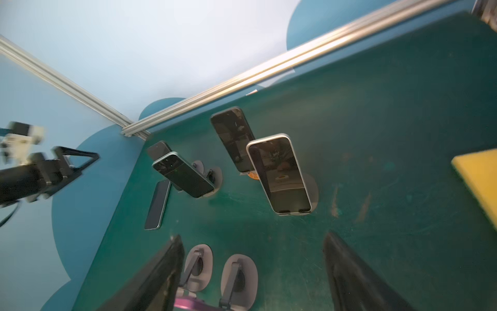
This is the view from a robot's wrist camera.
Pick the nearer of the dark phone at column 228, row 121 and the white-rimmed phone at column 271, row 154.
I'd say the white-rimmed phone.

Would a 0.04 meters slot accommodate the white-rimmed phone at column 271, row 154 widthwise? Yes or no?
No.

